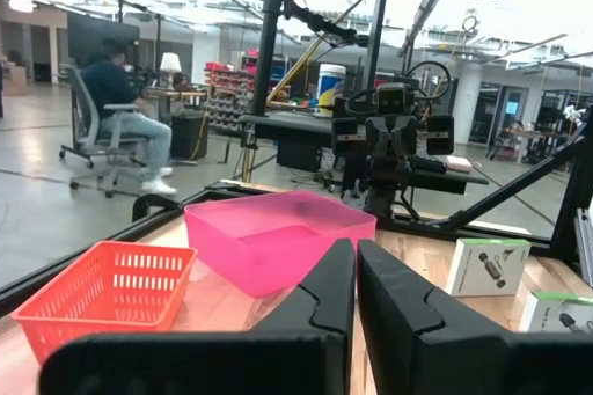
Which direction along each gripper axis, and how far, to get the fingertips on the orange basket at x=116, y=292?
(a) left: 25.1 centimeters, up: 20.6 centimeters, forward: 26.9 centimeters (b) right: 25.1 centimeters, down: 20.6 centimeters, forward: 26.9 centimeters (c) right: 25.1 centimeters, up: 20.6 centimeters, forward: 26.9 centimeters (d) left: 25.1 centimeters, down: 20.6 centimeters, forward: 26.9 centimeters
d

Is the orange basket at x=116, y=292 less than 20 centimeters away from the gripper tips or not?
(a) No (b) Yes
a

